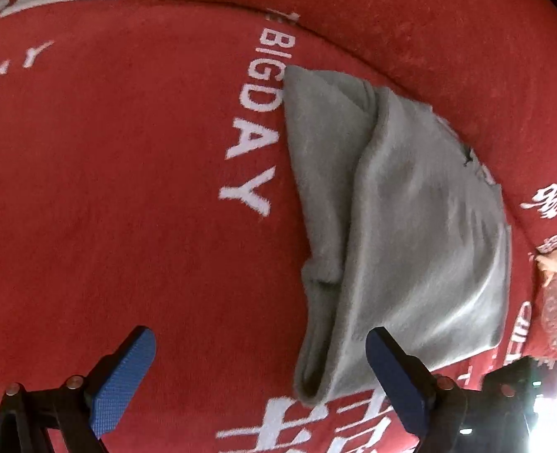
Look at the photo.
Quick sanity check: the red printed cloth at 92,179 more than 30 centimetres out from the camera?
no
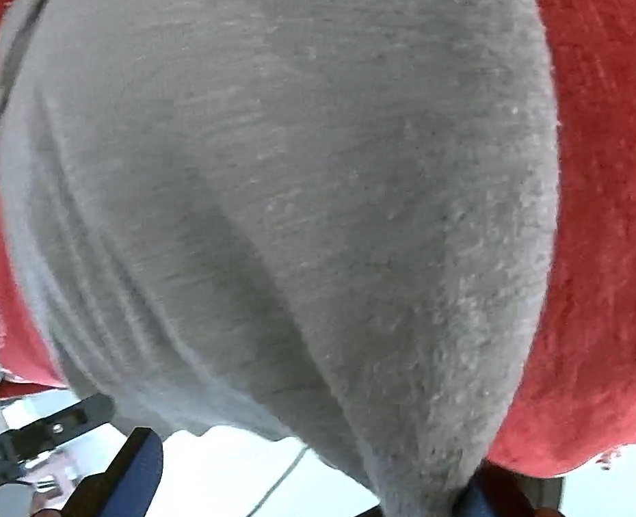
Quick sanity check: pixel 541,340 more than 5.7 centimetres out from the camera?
yes
